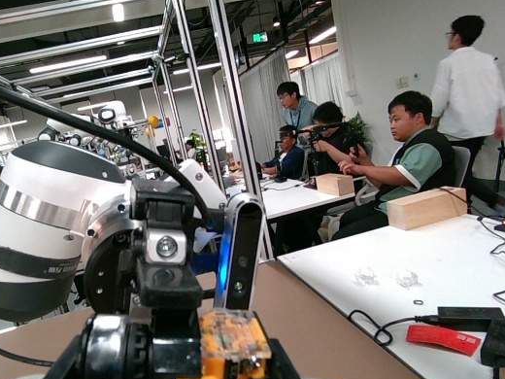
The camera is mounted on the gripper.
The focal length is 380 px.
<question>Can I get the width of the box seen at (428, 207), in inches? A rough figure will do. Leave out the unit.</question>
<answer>4</answer>
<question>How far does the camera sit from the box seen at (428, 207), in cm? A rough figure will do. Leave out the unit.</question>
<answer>130</answer>
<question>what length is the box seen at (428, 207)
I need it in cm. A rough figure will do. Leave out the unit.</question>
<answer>27</answer>
